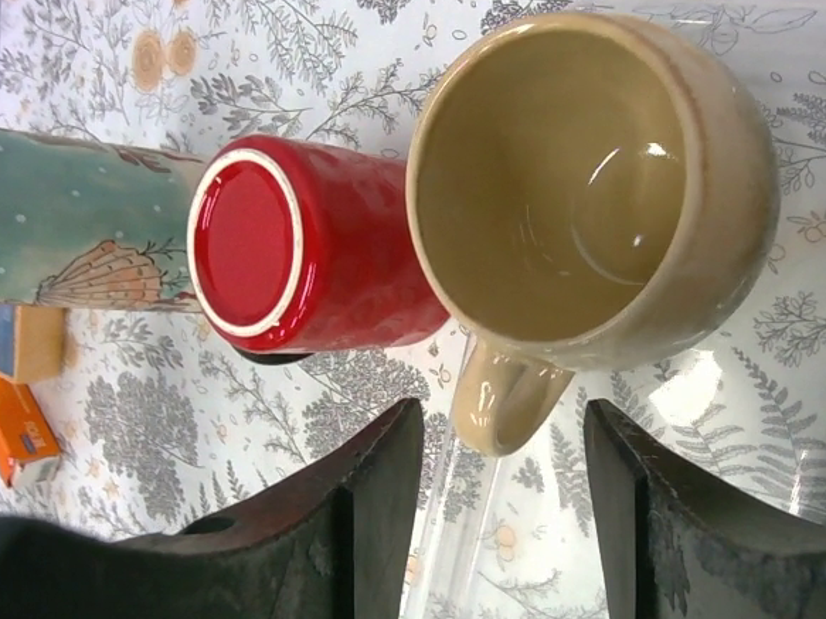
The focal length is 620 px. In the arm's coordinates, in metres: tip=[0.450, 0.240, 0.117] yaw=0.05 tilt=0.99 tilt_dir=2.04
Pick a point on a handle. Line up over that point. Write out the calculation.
Handle: pixel (510, 387)
Where the gripper would land: (647, 383)
Error right in the image ~ -0.013 m
Error up in the image ~ 0.004 m
Image right, in the arm's axes = (cos(yaw), sin(yaw)) = (cos(0.05), sin(0.05)) = (0.999, 0.050)
Image up, in the arm's axes = (-sin(yaw), cos(yaw)) = (-0.050, 0.999)
Move = error right * image right + error up * image up = -0.013 * (0.999, 0.050) + 0.004 * (-0.050, 0.999) = (-0.013, 0.003) m
New position = tip + move = (0.450, 0.240) + (-0.013, 0.003) = (0.437, 0.243) m
Distance to move = sqrt((-0.013)**2 + 0.003**2) = 0.013 m
Lined up to begin with (within 0.02 m)? 0.013 < 0.02, so yes
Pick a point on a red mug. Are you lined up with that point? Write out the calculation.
Red mug: pixel (310, 284)
Where the gripper would land: (647, 383)
Error right in the image ~ -0.088 m
Error up in the image ~ 0.036 m
Image right, in the arm's axes = (cos(yaw), sin(yaw)) = (cos(0.05), sin(0.05)) = (0.999, 0.050)
Image up, in the arm's axes = (-sin(yaw), cos(yaw)) = (-0.050, 0.999)
Move = error right * image right + error up * image up = -0.088 * (0.999, 0.050) + 0.036 * (-0.050, 0.999) = (-0.090, 0.032) m
New position = tip + move = (0.450, 0.240) + (-0.090, 0.032) = (0.360, 0.272) m
Distance to move = sqrt((-0.090)**2 + 0.032**2) = 0.096 m
Lined up (within 0.02 m)? 0.096 >= 0.02, so no
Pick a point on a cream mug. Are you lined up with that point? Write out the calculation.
Cream mug: pixel (594, 196)
Where the gripper would land: (647, 383)
Error right in the image ~ -0.010 m
Error up in the image ~ 0.069 m
Image right, in the arm's axes = (cos(yaw), sin(yaw)) = (cos(0.05), sin(0.05)) = (0.999, 0.050)
Image up, in the arm's axes = (-sin(yaw), cos(yaw)) = (-0.050, 0.999)
Move = error right * image right + error up * image up = -0.010 * (0.999, 0.050) + 0.069 * (-0.050, 0.999) = (-0.013, 0.068) m
New position = tip + move = (0.450, 0.240) + (-0.013, 0.068) = (0.437, 0.308) m
Distance to move = sqrt((-0.013)**2 + 0.068**2) = 0.069 m
Lined up (within 0.02 m)? 0.069 >= 0.02, so no
